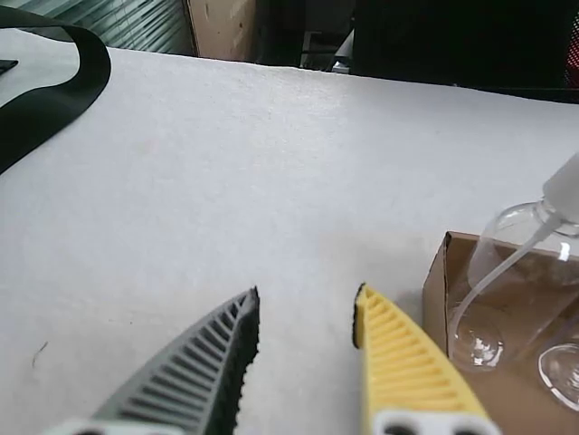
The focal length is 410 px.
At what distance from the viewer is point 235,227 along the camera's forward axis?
309 millimetres

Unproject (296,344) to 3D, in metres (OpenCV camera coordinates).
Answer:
(0.004, 0.076, 0.246)

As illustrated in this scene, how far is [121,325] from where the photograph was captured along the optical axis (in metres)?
0.251

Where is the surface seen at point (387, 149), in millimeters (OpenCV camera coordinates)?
(91, -63, 379)

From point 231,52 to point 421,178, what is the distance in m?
1.011

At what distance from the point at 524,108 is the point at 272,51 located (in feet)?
4.352

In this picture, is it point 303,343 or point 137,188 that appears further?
point 137,188

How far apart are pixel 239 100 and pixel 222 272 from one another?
22.1cm

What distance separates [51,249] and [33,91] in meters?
0.189

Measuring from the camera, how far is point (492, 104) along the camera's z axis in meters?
0.436

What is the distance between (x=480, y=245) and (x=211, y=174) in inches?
9.03

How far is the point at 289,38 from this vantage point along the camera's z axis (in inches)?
66.36

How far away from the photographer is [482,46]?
545mm

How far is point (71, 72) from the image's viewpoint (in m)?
0.460

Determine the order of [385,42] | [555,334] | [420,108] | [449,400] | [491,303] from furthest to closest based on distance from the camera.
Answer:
[385,42]
[420,108]
[555,334]
[491,303]
[449,400]

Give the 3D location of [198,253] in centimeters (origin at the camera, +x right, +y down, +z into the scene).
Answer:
(-6.5, 2.5, 29.1)

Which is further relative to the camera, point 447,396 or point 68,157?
point 68,157

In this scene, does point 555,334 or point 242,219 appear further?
point 242,219

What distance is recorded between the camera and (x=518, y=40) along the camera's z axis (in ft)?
1.720

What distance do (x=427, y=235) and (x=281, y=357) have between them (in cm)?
14.5

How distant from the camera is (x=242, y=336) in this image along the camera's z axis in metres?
0.106

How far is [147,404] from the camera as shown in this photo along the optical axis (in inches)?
3.21

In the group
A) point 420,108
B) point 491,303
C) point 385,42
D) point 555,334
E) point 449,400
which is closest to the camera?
point 449,400
